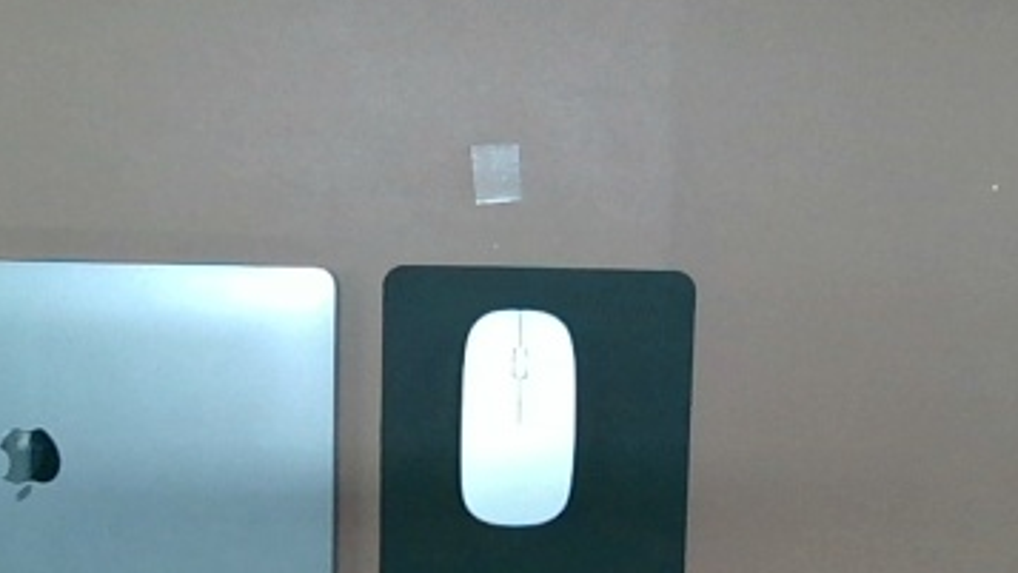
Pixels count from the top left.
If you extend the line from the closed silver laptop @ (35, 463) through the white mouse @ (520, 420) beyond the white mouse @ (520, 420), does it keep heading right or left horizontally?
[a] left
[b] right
b
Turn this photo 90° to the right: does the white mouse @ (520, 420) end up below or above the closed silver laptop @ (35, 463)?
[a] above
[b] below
b
